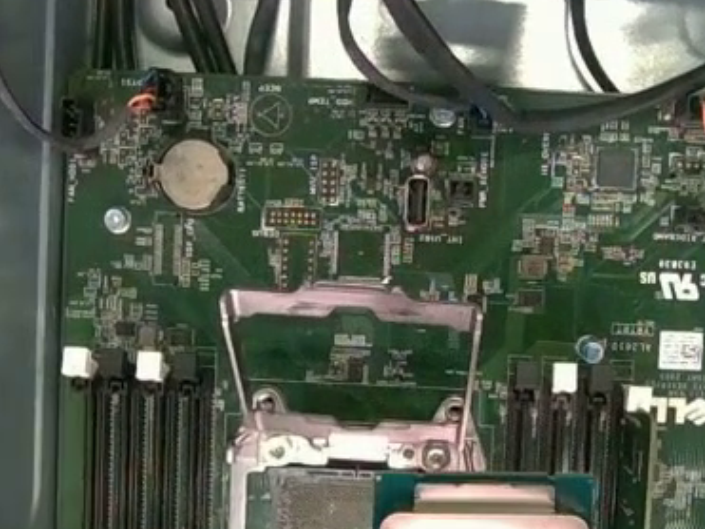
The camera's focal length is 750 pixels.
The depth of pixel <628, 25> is 23.1 centimeters.
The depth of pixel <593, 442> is 21.5 centimeters.
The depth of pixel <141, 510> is 23.5 centimeters.
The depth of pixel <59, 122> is 23.3 centimeters.
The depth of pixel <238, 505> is 23.1 centimeters.
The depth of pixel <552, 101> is 22.0 centimeters.
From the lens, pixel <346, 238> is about 22.8 centimeters away.
